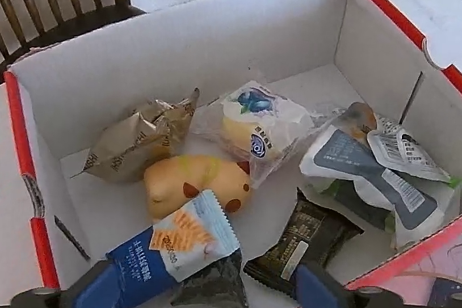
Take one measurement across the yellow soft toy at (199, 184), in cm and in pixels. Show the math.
Real size ≈ 6.8 cm
Opposite edges: (146, 189), (248, 180)
Size in the image = sqrt((248 - 146)^2 + (189 - 180)^2) = 102 px
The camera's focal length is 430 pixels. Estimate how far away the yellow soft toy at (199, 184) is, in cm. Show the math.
Depth = focal length * real size / size in the image = 430 * 6.8 / 102 = 28.7 cm
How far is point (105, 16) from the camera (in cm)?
96.2
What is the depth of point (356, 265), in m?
0.278
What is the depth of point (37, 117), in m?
0.293
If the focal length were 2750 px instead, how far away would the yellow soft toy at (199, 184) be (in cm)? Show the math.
Depth = focal length * real size / size in the image = 2750 * 6.8 / 102 = 183.3 cm
